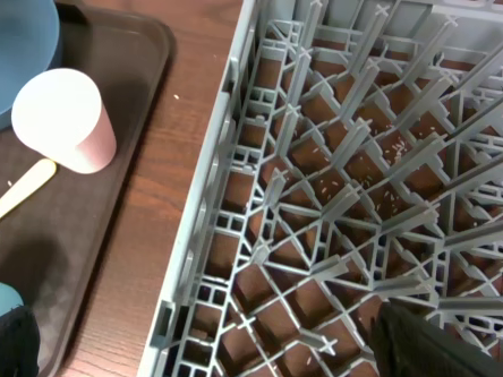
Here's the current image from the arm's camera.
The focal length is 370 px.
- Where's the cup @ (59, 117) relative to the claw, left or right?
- Left.
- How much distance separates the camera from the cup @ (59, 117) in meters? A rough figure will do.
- 0.31m.
